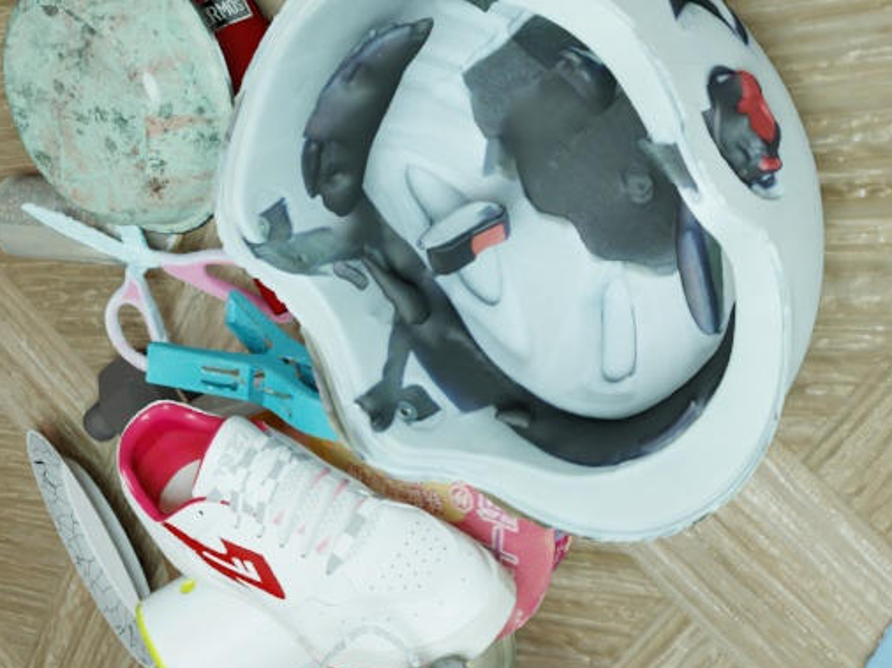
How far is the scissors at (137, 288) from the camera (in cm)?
95.3
